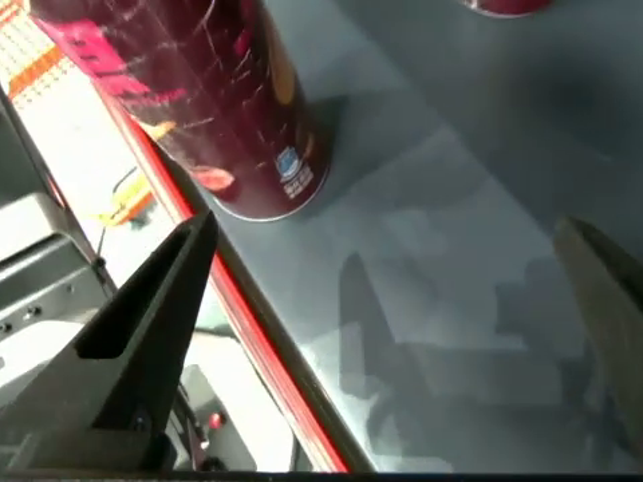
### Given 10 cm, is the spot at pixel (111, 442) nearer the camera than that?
Yes

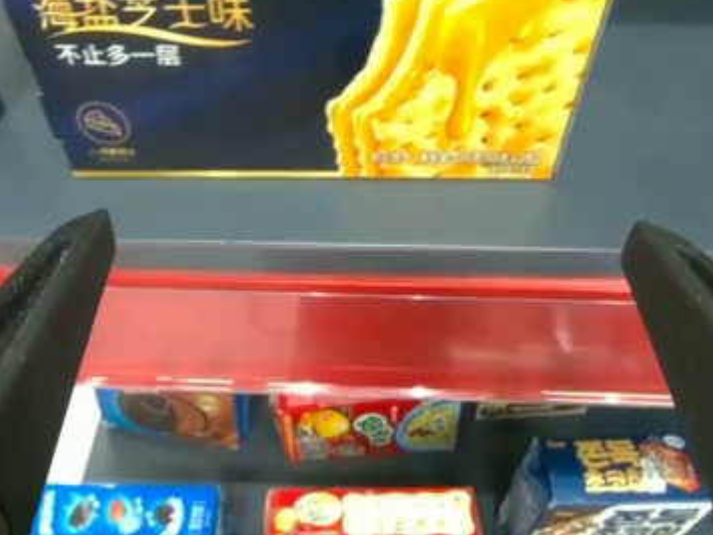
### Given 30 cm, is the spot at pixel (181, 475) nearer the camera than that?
No

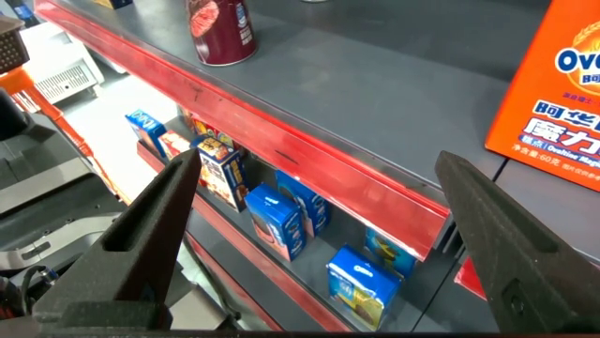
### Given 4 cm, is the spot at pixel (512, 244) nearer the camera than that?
No

